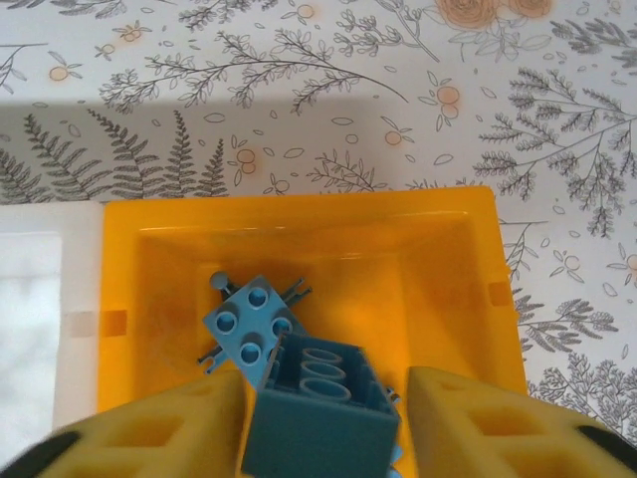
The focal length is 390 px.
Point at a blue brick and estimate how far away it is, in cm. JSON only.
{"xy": [330, 427], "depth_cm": 7.7}
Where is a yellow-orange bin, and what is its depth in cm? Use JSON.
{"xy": [405, 271], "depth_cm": 18.6}
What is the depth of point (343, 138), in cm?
20.7
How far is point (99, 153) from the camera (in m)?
0.193
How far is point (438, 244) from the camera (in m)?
0.147
